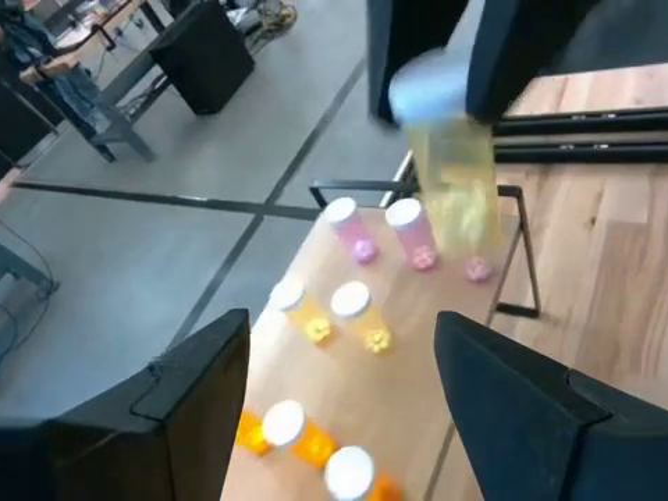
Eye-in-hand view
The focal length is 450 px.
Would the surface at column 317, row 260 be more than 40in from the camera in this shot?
no
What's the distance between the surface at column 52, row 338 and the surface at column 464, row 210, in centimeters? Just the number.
277.7
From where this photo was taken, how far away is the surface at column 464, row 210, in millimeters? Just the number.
143
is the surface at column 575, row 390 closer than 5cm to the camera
no
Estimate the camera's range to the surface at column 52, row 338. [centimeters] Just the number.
237.0
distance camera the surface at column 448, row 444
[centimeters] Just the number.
28.5
